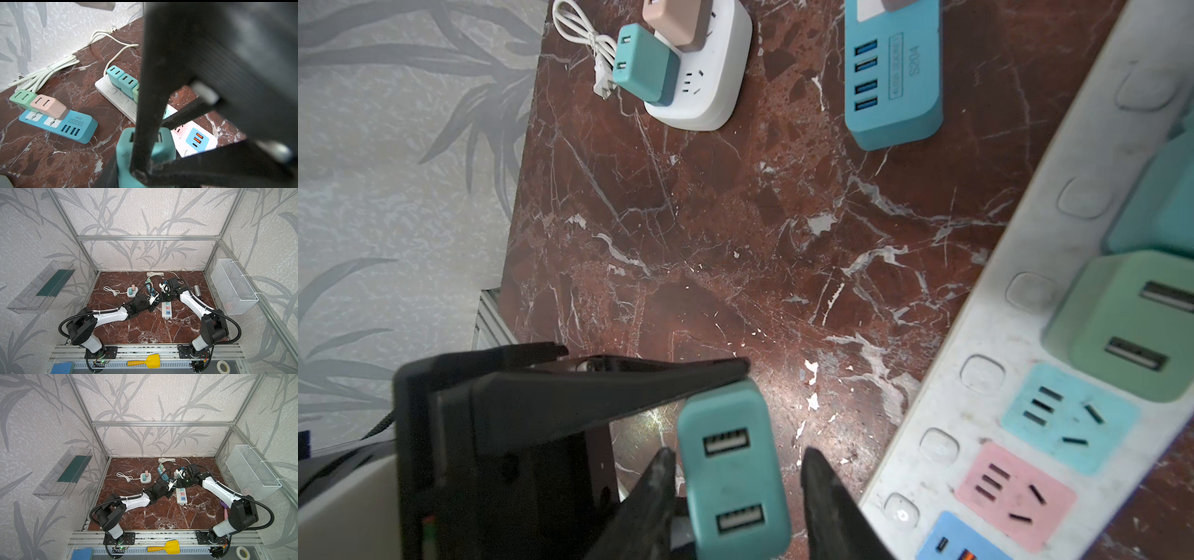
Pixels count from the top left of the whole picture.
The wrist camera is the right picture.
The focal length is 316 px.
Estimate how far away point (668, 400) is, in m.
0.096
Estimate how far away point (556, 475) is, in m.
0.122
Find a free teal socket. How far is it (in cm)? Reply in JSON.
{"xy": [1068, 419], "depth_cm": 13.8}
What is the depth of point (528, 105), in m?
0.592
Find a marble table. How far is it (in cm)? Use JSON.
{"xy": [735, 219], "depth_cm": 28.0}
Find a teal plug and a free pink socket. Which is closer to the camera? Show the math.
Teal plug: pixel (735, 475), depth ~ 8.4 cm
Free pink socket: pixel (1016, 495), depth ~ 14.7 cm
Compare the depths: 8.4 < 14.7
Answer: teal plug
